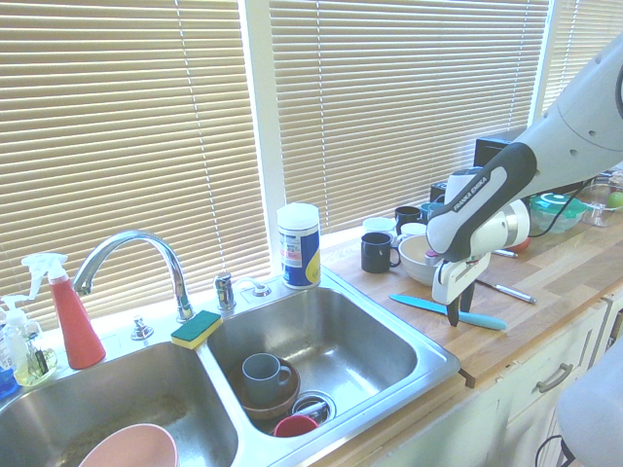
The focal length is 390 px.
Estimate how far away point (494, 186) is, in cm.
53.6
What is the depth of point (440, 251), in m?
0.656
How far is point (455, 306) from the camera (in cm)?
81.7
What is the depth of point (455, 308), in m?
0.820
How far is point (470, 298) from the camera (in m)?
0.870
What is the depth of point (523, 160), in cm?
49.4
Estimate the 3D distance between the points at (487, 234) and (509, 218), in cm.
5.0
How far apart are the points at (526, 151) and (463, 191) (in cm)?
11.3
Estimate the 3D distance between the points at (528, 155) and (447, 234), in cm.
18.2
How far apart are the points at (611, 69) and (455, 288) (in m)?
0.471
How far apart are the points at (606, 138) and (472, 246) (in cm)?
24.8
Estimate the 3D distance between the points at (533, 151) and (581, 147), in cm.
5.1
